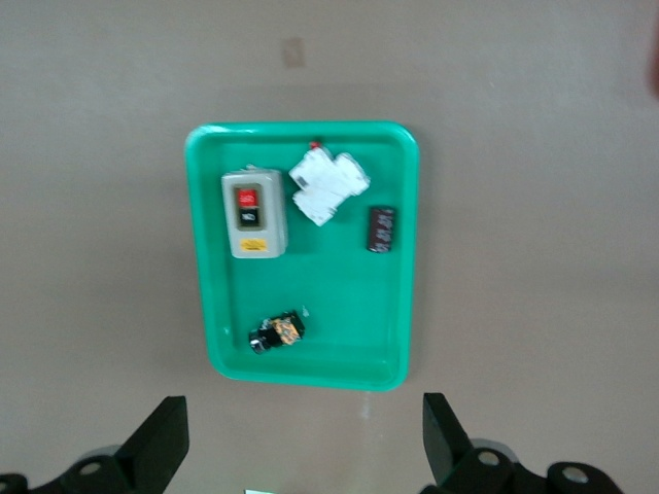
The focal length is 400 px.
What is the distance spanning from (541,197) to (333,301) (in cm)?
27.2

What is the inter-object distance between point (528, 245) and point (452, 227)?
0.292ft

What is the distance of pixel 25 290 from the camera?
1.919ft

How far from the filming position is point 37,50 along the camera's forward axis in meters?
0.474

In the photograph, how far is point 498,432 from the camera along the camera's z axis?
540 mm

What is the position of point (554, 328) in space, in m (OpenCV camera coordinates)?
(0.271, 0.095, 0.484)

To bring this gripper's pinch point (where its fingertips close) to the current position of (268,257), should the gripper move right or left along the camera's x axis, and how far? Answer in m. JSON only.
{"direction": "left", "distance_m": 0.064}

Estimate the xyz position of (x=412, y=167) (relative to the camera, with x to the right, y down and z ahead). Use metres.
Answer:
(0.084, -0.089, 0.423)

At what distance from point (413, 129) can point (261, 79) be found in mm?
179

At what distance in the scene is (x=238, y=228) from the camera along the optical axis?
45.0 cm

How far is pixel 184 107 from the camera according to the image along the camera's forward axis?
0.469m

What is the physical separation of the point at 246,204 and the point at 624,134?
0.405 m

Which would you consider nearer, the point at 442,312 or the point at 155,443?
the point at 155,443

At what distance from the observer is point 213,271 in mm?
505

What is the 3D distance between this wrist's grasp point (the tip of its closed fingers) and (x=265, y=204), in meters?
0.304

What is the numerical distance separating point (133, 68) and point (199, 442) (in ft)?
1.771

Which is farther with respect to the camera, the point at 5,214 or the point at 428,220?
the point at 5,214

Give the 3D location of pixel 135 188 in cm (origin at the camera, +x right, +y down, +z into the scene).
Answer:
(-25.3, -8.0, 50.9)

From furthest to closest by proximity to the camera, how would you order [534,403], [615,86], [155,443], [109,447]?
1. [109,447]
2. [534,403]
3. [615,86]
4. [155,443]

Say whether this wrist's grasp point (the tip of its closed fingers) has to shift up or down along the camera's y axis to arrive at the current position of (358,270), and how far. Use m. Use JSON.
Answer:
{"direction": "up", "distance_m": 0.039}

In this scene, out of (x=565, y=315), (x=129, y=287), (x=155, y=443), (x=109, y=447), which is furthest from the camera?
(x=109, y=447)

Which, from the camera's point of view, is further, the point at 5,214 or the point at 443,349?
the point at 5,214

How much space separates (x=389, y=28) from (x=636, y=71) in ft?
0.816

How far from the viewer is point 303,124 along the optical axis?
1.429 ft

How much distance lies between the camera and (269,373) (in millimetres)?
534

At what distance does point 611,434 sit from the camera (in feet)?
1.693

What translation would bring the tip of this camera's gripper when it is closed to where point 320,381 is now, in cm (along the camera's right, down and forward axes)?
(-0.6, 10.9, 36.2)
